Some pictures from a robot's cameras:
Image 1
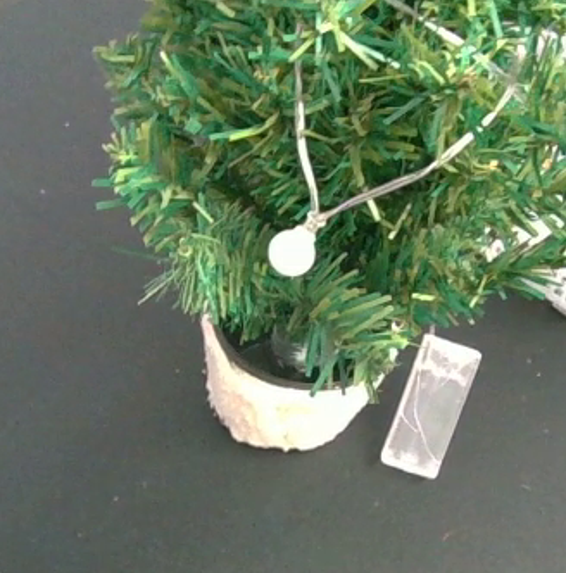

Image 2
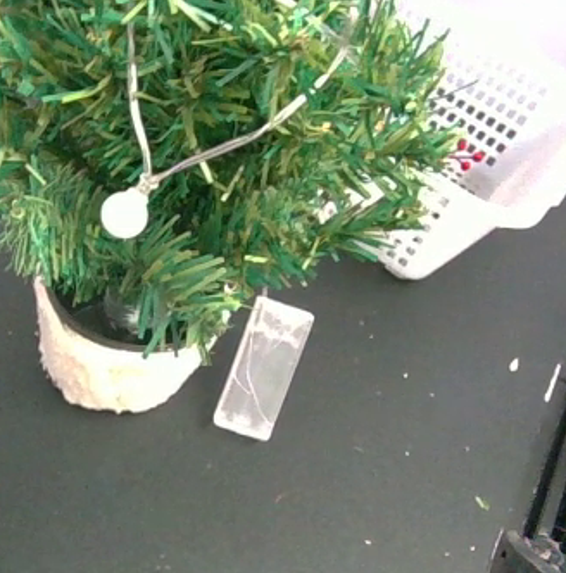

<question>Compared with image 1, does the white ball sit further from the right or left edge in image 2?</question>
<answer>right</answer>
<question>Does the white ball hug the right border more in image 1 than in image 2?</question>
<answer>yes</answer>
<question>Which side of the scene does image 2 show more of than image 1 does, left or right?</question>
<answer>right</answer>
